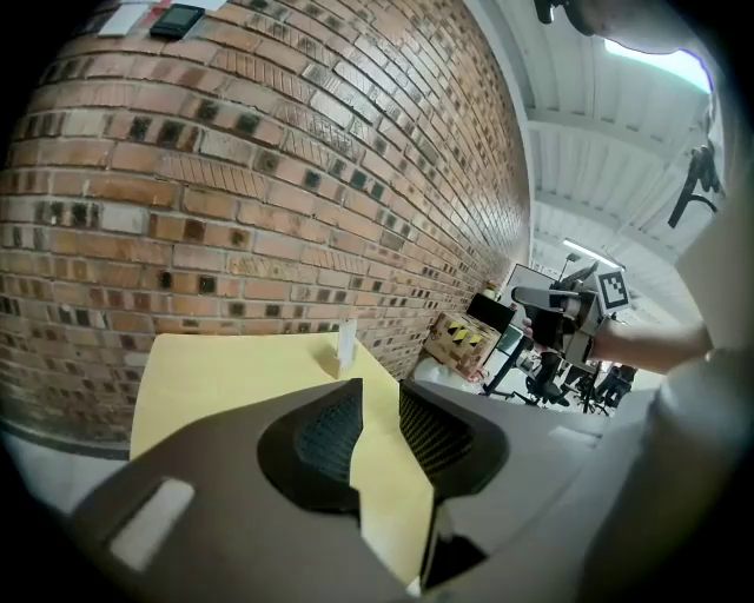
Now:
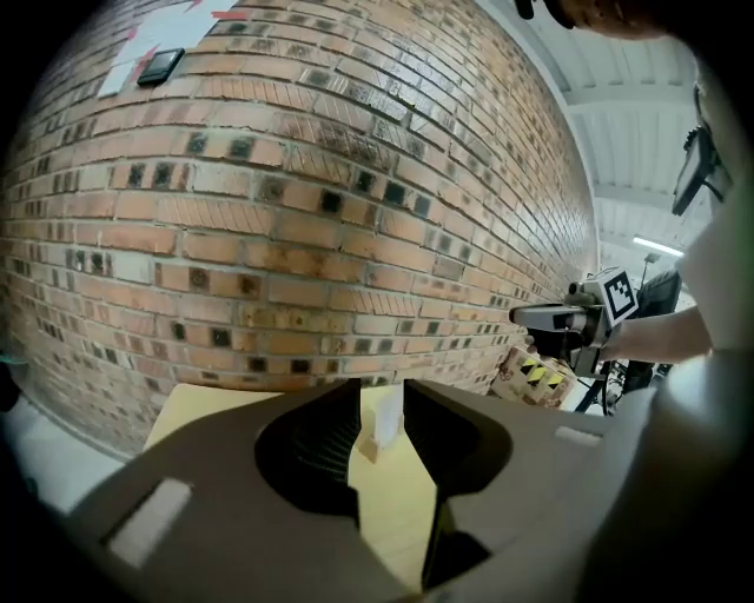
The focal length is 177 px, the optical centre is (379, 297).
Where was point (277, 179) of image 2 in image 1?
[273, 155]
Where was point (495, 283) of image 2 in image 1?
[427, 257]
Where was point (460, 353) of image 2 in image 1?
[397, 311]
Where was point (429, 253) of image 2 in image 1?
[378, 227]
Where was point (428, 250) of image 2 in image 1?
[378, 224]
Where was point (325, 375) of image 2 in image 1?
[292, 319]
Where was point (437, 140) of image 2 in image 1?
[397, 141]
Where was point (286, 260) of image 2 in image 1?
[272, 220]
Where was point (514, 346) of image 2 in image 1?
[442, 312]
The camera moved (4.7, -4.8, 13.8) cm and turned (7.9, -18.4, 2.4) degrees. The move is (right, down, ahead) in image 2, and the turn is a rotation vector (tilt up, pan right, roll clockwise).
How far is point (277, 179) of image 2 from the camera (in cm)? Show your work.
Match in image 1: (273, 155)
Lens distortion: too large to triangulate
Depth ≈ 25.2 cm
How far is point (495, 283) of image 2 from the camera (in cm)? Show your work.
Match in image 1: (427, 257)
Lens distortion: too large to triangulate
Depth ≈ 59.8 cm
